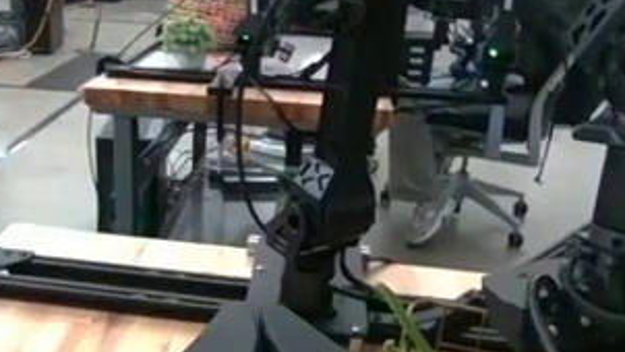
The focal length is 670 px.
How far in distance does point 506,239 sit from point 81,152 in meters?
2.272

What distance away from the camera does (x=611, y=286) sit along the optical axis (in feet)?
1.428

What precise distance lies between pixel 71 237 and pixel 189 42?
3.904 feet

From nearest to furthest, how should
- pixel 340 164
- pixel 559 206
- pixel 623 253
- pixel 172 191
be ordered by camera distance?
pixel 623 253 → pixel 340 164 → pixel 172 191 → pixel 559 206

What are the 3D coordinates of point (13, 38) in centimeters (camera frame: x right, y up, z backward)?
(-255.5, 118.9, -549.4)

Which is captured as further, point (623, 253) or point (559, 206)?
point (559, 206)

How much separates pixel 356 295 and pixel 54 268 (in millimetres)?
347

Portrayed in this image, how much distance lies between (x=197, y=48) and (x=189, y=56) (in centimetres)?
3.4

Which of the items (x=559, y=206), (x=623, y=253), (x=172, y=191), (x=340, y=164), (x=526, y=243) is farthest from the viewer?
(x=559, y=206)

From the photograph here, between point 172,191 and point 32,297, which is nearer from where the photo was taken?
point 32,297

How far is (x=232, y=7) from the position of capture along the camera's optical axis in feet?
6.730

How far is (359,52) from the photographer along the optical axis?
2.033 feet

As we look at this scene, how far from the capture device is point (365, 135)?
0.653 m

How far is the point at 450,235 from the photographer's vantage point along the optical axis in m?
3.058

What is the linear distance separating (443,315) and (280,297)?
16.8 cm

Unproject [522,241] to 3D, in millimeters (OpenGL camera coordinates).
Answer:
(875, -282, -3005)

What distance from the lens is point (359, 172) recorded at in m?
0.664

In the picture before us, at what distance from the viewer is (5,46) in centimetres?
548.0

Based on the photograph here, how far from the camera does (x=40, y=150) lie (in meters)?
3.667

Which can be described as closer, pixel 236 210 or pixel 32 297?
pixel 32 297

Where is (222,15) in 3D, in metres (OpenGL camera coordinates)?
(-0.276, 0.481, -2.032)

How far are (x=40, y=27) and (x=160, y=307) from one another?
538.2 centimetres

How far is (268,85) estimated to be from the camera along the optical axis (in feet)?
5.812
